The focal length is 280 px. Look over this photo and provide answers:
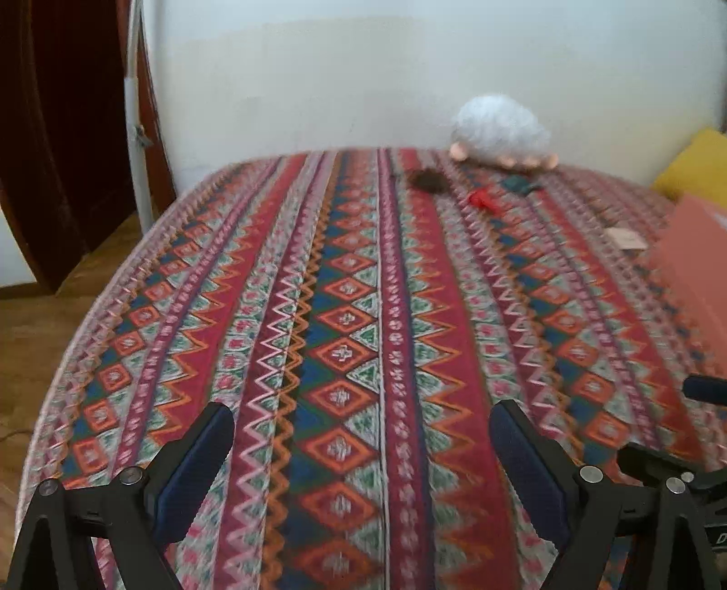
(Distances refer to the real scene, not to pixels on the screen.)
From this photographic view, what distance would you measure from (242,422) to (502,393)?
0.186 metres

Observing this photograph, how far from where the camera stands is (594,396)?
160mm

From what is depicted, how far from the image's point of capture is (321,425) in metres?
0.170

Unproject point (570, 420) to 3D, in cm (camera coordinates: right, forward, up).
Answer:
(15.3, 15.1, -8.6)

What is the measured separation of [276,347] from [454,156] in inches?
20.32

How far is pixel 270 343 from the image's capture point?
8.60 inches

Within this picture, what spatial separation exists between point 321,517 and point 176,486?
0.106 metres

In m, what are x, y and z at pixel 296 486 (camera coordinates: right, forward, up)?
(-0.039, 0.139, -0.110)

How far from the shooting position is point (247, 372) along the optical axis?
0.200 m

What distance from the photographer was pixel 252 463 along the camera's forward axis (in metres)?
0.148

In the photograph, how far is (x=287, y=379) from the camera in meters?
0.195

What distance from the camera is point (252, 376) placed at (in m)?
0.197

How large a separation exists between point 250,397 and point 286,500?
0.080 metres

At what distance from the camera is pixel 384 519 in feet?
0.407

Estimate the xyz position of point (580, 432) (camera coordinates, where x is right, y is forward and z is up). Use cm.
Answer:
(15.9, 14.3, -9.4)

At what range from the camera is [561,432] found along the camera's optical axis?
14.6cm
